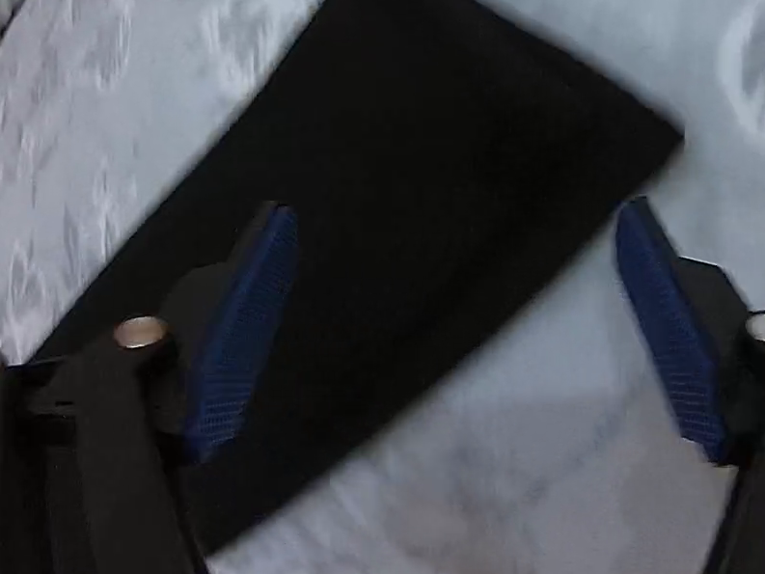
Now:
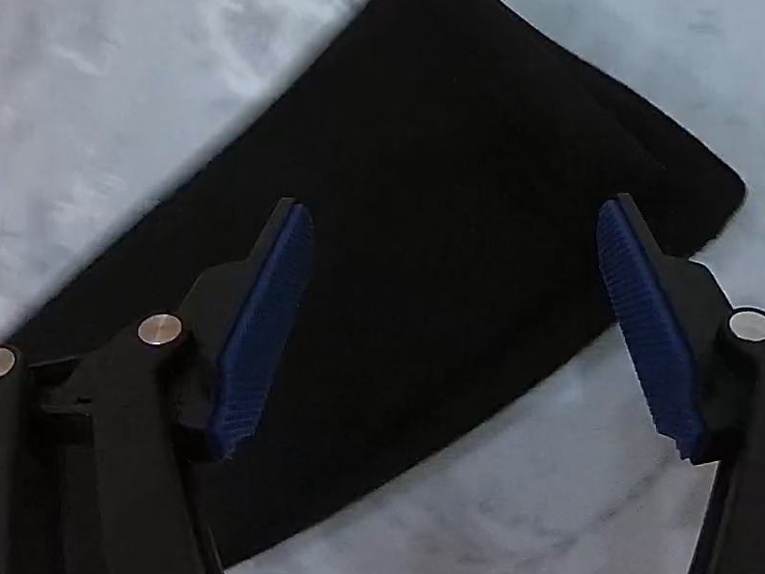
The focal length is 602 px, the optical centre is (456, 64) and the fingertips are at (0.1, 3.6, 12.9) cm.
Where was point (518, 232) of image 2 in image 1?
[473, 190]
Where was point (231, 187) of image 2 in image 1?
[225, 178]
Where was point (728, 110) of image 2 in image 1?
[669, 53]
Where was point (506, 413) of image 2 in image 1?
[474, 367]
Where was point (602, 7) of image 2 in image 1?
out of view
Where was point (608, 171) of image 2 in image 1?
[552, 123]
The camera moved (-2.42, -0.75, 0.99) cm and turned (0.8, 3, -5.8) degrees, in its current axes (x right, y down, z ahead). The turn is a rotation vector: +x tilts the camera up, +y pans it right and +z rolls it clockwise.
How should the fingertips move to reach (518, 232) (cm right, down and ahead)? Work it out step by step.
Match in image 1: (473, 190)
Lens distortion: small
Corrected for the turn = (473, 190) rotated by (-0.8, -3, 5.8) degrees = (428, 198)
Shift in x = 428 − 518 = -90 px
Pixels from centre = 428 − 456 = -28 px
Depth = (focal length × move right − pixels from centre × move ahead) ÷ shift = (602 × (-2.42) − (-28) × 0.99) ÷ (-90) = (-1456.84 − (-27.72)) ÷ (-90) = -1429.12 ÷ (-90) = 15.9 cm
Right of the camera ≈ 1.7 cm
Down from the camera ≈ 4.6 cm
Offset = (right, down, depth) − fingertips = (1.7, 4.6, 15.9) − (0.1, 3.6, 12.9) = (1.6, 1.0, 3.0) cm
Would the fingertips close on that exact spot? no
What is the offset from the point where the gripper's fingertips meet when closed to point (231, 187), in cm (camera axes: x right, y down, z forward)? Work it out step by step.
Match in image 1: (225, 178)
Lens distortion: large, but it mostly cancels out here
Corrected for the turn = (225, 178) rotated by (-0.8, -3, 5.8) degrees = (176, 163)
Shift in x = 176 − 231 = -55 px
Pixels from centre = 176 − 456 = -280 px
Depth = (focal length × move right − pixels from centre × move ahead) ÷ shift = (602 × (-2.42) − (-280) × 0.99) ÷ (-55) = (-1456.84 − (-277.2)) ÷ (-55) = -1179.64 ÷ (-55) = 21.4 cm
Right of the camera ≈ -8.6 cm
Down from the camera ≈ 4.7 cm
Offset = (right, down, depth) − fingertips = (-8.6, 4.7, 21.4) − (0.1, 3.6, 12.9) = (-8.7, 1.1, 8.5) cm
Would the fingertips close on that exact spot? no
